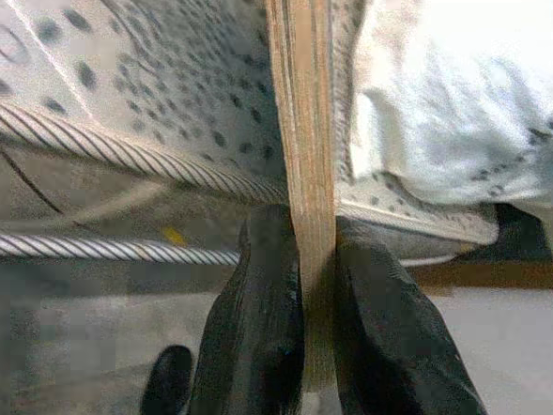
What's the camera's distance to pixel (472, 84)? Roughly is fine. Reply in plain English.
Pixel (472, 84) is at a depth of 0.25m.
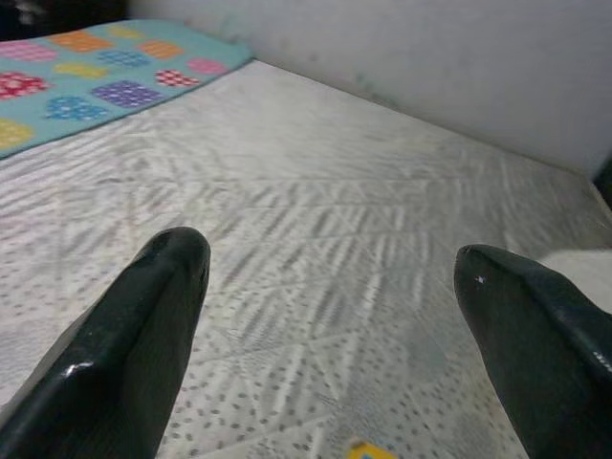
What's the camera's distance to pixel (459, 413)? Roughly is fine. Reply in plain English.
Pixel (459, 413) is at a depth of 0.50m.
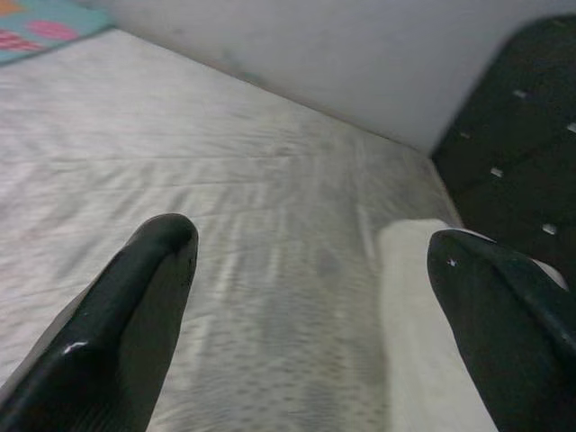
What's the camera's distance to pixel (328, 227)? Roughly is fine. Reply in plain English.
Pixel (328, 227) is at a depth of 0.80m.
